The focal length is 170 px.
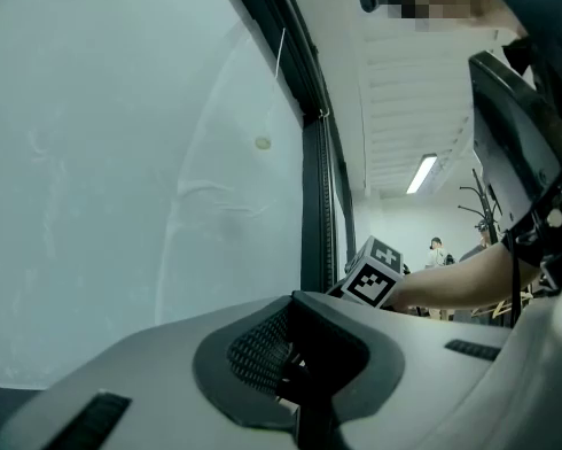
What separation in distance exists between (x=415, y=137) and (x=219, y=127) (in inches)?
98.63

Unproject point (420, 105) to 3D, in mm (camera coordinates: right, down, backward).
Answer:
(1487, -1269, -1277)

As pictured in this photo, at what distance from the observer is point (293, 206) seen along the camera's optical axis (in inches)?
17.68

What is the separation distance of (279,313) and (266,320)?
12 mm

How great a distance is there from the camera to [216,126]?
0.689 feet

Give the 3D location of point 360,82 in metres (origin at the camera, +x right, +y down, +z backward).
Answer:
(0.651, -1.176, -1.076)

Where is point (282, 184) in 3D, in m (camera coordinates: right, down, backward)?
(0.004, -0.096, -0.400)

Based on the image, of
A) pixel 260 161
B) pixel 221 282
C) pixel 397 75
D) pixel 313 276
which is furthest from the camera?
pixel 397 75

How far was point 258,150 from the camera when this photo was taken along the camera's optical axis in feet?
1.014

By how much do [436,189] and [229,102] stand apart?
3435 mm

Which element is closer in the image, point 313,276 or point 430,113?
point 313,276

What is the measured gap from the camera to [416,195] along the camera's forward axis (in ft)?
8.099

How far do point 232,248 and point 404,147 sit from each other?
2.594m

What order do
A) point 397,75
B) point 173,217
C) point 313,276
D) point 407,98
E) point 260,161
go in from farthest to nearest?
point 407,98, point 397,75, point 313,276, point 260,161, point 173,217

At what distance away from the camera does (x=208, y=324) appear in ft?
0.242

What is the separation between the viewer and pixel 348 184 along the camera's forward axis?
6.696 ft

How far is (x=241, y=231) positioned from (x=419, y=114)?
7.599 ft

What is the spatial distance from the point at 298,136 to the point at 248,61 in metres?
0.294

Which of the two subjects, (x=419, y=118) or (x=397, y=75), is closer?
(x=397, y=75)

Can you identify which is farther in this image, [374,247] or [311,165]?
[311,165]

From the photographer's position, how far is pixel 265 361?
81mm

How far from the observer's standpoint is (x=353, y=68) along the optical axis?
976 mm

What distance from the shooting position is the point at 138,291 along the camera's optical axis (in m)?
0.118
